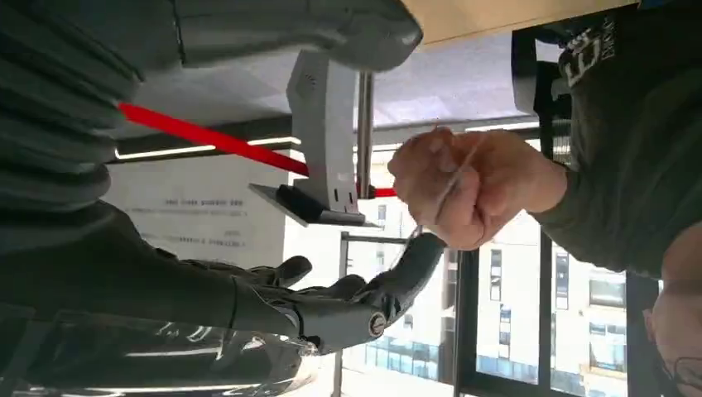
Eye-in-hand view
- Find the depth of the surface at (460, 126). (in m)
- 3.252 metres
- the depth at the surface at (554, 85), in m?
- 1.048 metres
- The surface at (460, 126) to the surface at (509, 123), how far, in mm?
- 410 millimetres
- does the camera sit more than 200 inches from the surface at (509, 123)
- no
